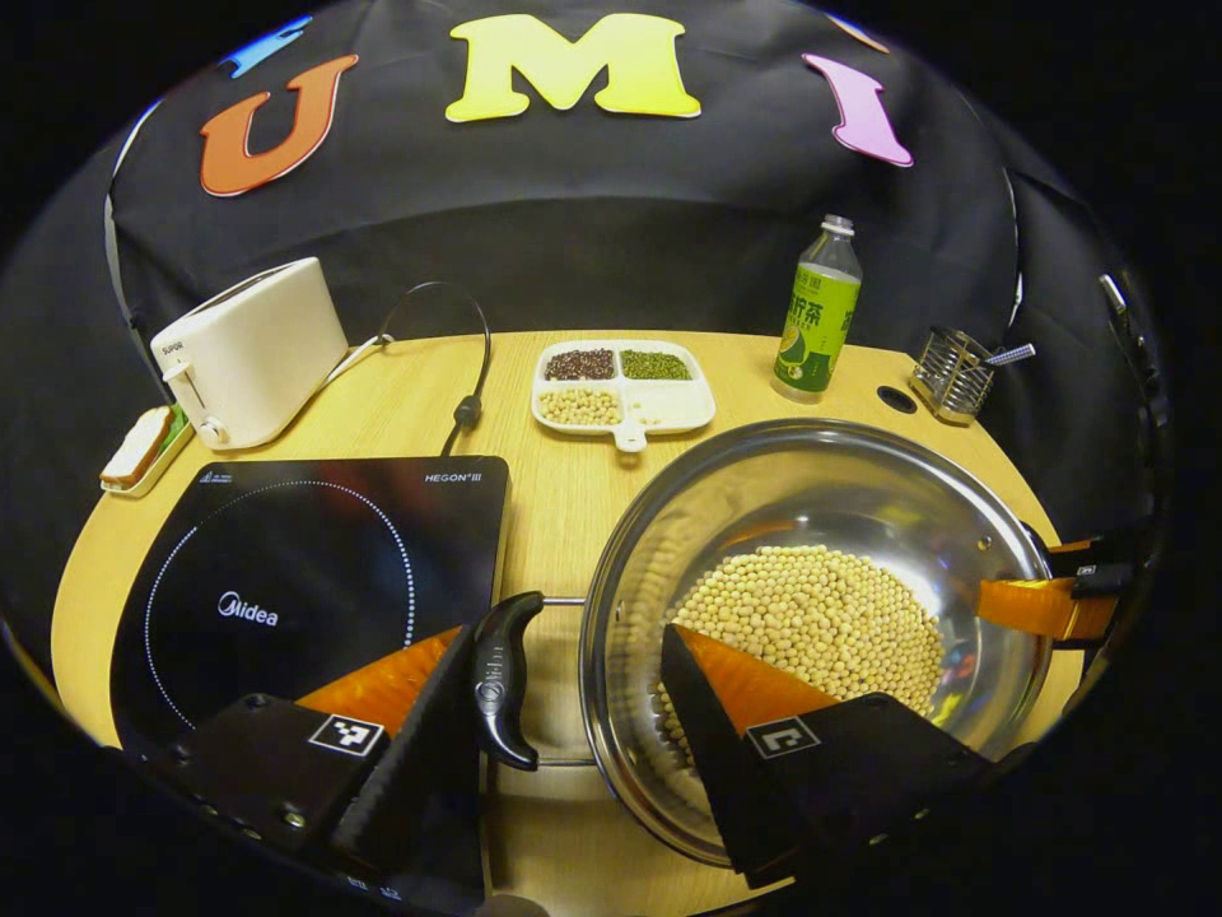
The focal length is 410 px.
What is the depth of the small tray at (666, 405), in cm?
34.4
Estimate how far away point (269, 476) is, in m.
0.214
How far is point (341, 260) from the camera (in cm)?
42.0
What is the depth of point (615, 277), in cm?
48.2
